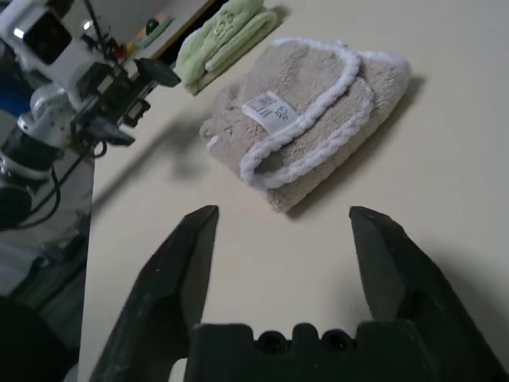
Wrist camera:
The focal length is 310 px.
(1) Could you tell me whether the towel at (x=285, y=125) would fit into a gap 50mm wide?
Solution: no
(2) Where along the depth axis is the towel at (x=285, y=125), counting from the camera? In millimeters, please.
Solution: around 203mm
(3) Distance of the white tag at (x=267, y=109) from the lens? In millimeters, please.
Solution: around 208mm
